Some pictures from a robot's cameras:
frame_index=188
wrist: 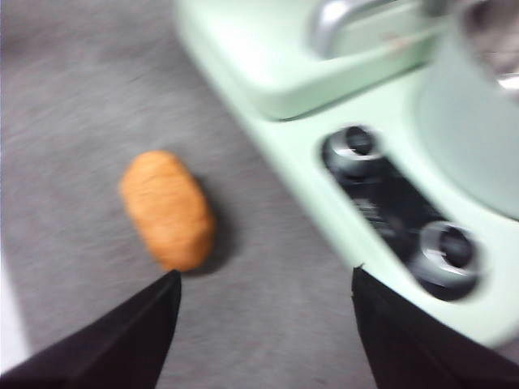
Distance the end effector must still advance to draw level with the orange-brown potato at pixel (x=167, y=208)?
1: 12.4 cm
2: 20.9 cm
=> 1: 12.4 cm
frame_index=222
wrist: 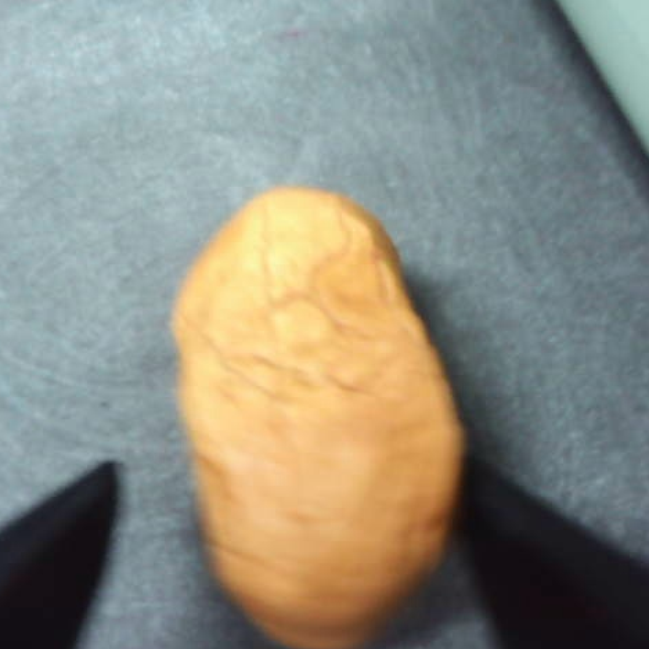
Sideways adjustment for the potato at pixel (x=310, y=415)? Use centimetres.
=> Right 0.3 cm
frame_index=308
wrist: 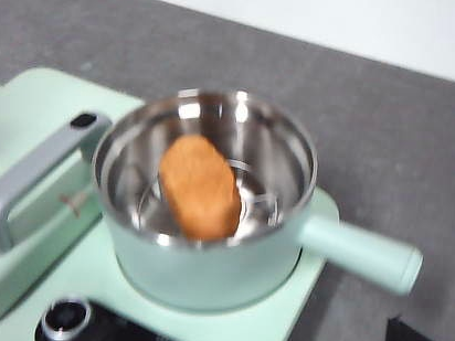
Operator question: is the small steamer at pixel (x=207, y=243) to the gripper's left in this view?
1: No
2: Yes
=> 2: Yes
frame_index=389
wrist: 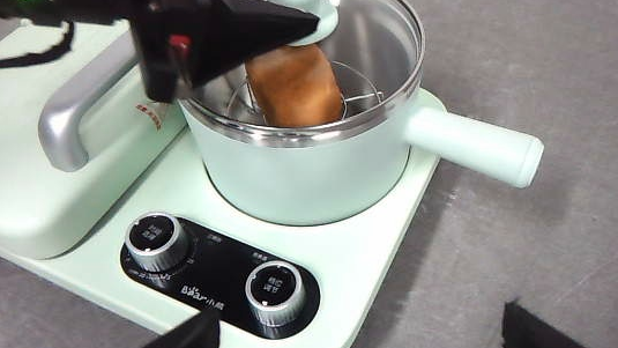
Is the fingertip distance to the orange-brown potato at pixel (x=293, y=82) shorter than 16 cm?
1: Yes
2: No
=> 2: No
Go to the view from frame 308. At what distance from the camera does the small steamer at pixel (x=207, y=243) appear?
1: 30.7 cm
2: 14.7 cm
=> 1: 30.7 cm
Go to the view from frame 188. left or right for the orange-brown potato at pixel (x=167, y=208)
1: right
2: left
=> 2: left
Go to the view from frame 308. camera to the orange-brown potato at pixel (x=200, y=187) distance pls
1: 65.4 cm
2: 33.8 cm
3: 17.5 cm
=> 2: 33.8 cm
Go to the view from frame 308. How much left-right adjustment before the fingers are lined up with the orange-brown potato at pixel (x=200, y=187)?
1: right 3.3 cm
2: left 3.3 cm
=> 2: left 3.3 cm
